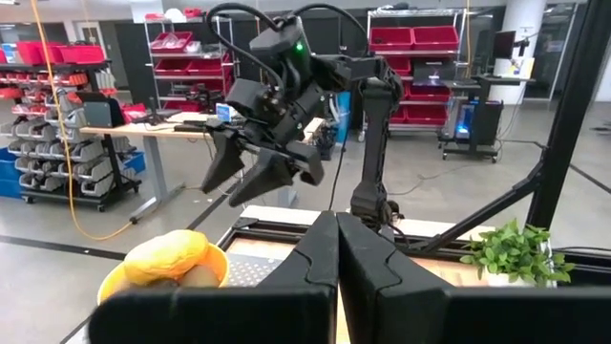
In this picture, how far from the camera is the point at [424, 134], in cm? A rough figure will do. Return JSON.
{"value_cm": 487}
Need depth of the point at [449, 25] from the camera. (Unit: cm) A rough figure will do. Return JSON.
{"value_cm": 416}
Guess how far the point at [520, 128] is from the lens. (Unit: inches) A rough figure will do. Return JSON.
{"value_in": 186}
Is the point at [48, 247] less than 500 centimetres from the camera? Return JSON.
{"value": true}
